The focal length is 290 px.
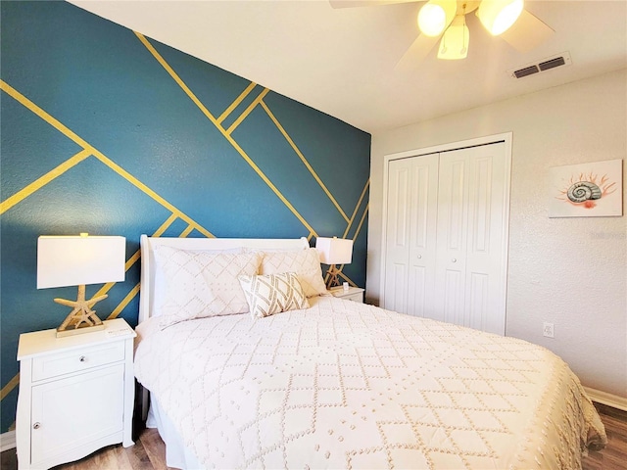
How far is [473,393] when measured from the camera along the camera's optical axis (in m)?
1.02

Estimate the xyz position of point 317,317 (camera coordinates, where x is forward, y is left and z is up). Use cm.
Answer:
(185, -3, -52)

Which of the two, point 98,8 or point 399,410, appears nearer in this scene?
point 399,410

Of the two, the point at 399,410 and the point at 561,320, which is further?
the point at 561,320

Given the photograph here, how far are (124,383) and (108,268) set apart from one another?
25.0 inches

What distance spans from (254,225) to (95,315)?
4.27 feet

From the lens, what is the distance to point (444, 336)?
1571mm

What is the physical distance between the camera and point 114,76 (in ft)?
6.17

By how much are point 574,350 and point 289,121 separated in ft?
10.3

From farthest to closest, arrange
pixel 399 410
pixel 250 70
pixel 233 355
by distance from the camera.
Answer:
1. pixel 250 70
2. pixel 233 355
3. pixel 399 410

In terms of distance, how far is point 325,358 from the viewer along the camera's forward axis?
125 cm

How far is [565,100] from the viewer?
246cm

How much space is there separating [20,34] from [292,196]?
2041mm

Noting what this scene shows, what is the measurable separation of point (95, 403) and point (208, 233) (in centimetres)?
123

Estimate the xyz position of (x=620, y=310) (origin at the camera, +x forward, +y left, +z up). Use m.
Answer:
(2.21, -2.31, -0.57)

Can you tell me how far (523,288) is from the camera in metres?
2.67

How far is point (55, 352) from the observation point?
1403mm

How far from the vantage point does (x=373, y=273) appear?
3803 millimetres

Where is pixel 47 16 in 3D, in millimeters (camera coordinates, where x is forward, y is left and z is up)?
(1663, 1505, 1239)

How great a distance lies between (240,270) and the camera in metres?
1.99

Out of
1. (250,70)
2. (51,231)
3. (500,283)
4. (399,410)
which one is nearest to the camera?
(399,410)

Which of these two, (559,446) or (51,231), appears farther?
(51,231)

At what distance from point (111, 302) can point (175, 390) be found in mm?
921
